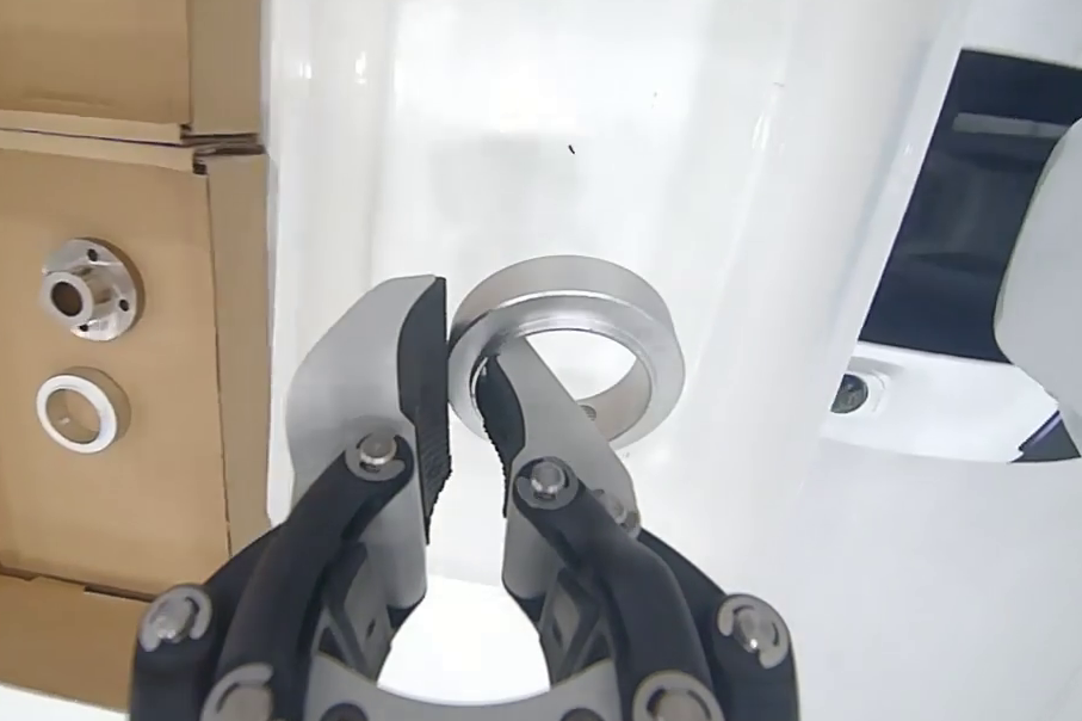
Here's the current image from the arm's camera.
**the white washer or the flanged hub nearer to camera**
The flanged hub.

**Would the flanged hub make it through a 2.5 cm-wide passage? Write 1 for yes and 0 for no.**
0

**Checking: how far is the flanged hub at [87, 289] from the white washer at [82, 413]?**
Around 9.4 cm.

